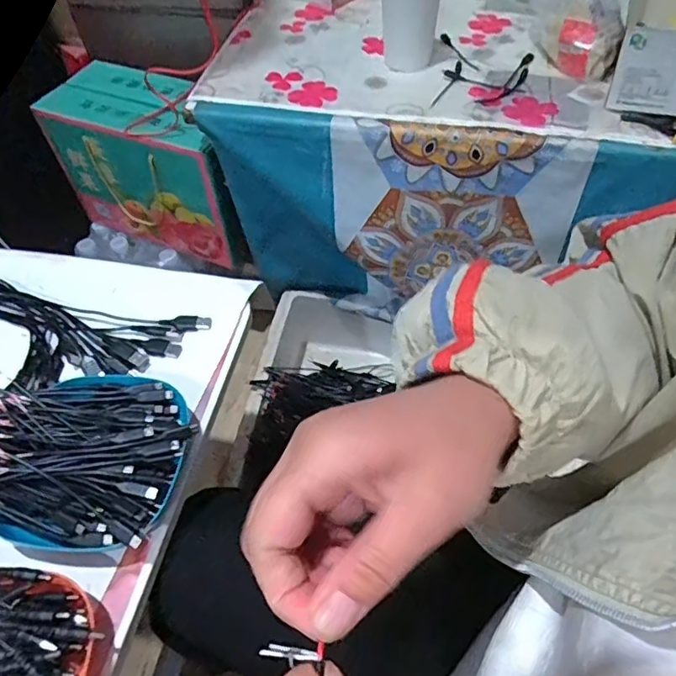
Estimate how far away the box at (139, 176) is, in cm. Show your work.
Opposite edges: (98, 60), (209, 263)
Real size ≈ 39.8 cm
Size in pixels = √((209 - 98)² + (263 - 60)²) = 231 px
Focal length ≈ 550 px
Depth = focal length · real size / size in pixels = 550 · 39.8 / 231 = 94.8 cm
